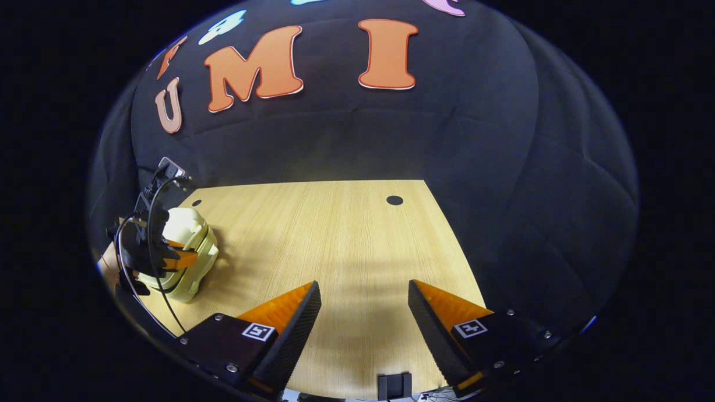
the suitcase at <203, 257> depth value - 339 mm
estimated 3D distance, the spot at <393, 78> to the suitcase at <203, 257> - 759 mm
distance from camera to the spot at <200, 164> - 608 mm
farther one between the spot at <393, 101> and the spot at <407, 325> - The spot at <393, 101>
